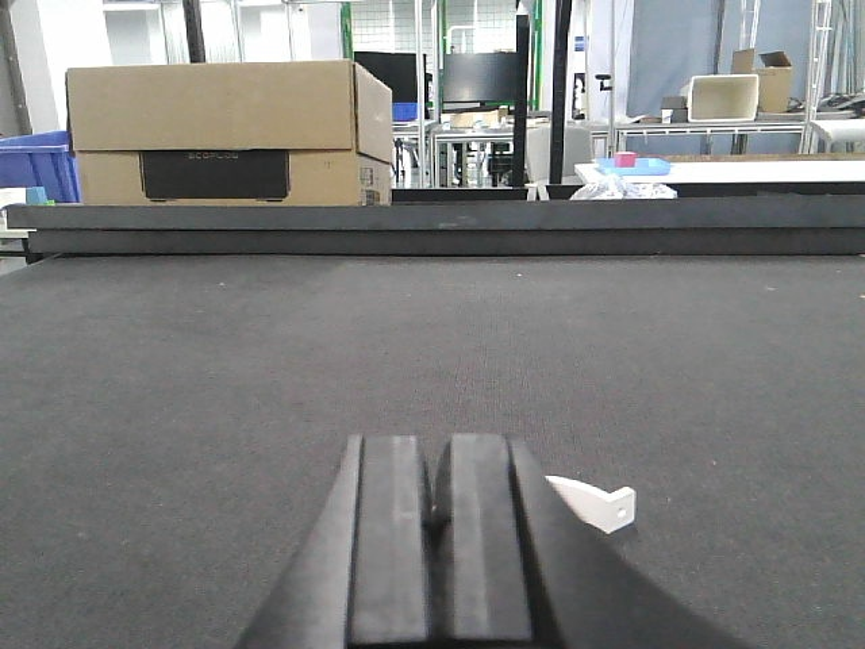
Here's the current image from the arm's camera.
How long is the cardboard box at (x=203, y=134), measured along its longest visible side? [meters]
Approximately 0.50 m

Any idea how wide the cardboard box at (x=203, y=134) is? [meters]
Approximately 0.21 m

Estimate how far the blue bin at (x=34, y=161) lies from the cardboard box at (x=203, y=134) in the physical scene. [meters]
Approximately 0.90 m

